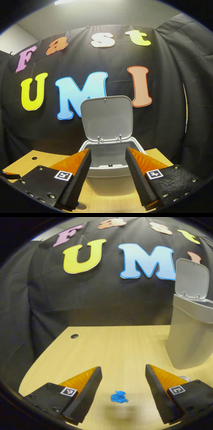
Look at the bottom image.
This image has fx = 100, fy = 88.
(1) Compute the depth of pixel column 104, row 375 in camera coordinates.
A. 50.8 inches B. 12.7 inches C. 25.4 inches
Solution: B. 12.7 inches
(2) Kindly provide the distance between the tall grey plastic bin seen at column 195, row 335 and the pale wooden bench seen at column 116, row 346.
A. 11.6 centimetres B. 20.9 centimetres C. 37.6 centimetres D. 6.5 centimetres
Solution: C. 37.6 centimetres
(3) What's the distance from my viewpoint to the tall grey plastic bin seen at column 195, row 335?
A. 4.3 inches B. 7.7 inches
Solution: B. 7.7 inches
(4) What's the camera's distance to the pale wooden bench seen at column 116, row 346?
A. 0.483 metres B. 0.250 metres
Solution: A. 0.483 metres
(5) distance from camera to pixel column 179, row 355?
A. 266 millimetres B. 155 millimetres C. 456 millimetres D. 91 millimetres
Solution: A. 266 millimetres
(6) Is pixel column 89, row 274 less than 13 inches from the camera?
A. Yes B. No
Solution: B. No
